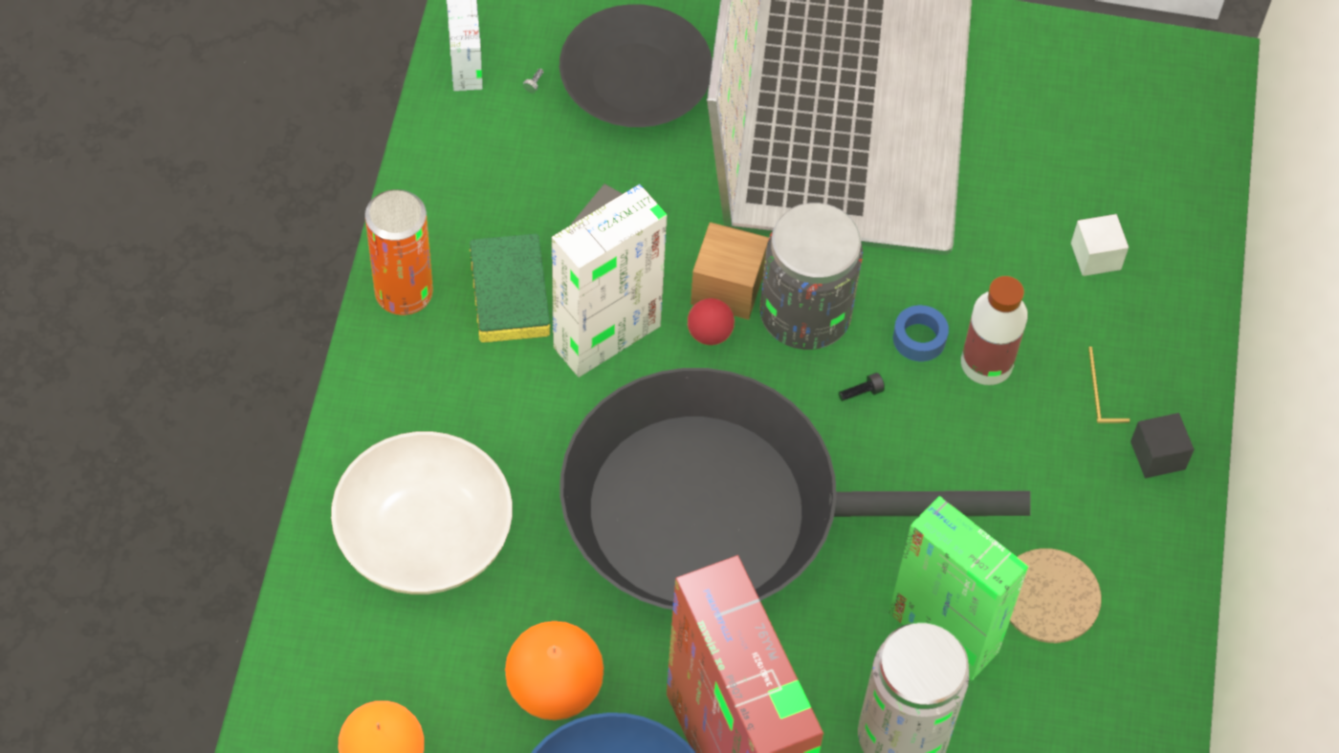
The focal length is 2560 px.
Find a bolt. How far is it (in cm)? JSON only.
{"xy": [532, 82], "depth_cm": 246.9}
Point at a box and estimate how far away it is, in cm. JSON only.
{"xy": [608, 280], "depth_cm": 221.5}
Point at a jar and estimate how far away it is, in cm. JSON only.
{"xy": [914, 691], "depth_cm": 201.0}
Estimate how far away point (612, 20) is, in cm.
250.5
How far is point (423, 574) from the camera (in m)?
2.21
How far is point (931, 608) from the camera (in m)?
2.14
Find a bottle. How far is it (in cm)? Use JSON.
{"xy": [995, 333], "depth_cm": 225.6}
